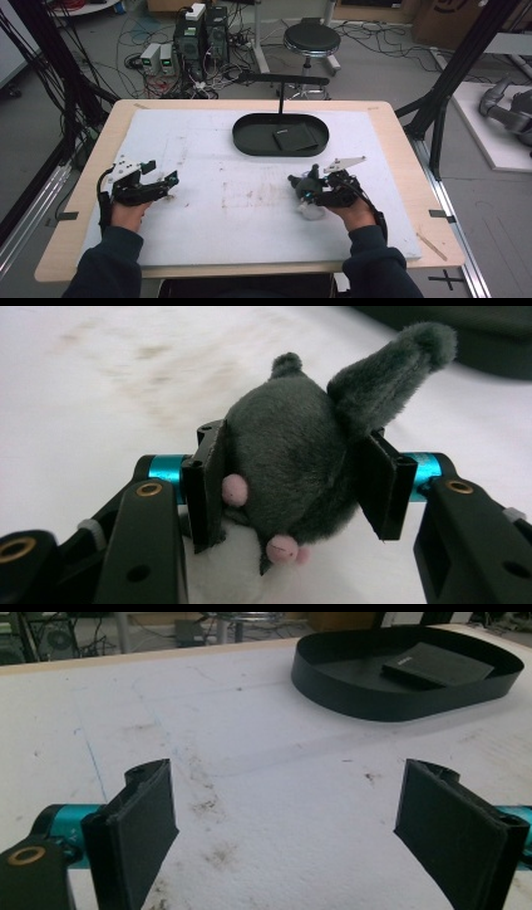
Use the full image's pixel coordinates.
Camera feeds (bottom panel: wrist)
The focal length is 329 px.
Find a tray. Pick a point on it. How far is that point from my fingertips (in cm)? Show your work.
Where the fingertips would meet: at (287, 795), depth ≈ 11.2 cm
Tray: at (359, 709), depth ≈ 30.1 cm
Ahead = object depth - fingertip depth = 30.1 - 11.2 = 18.9 cm
Right of the fingertips ≈ 8.5 cm
Down from the fingertips ≈ -6.8 cm
Straight-line distance = √(ahead² + right² + down²) = √(18.9² + 8.5² + (-6.8)²) = 21.8 cm
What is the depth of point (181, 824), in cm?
18.6
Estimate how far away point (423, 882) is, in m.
0.172
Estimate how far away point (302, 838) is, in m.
0.187
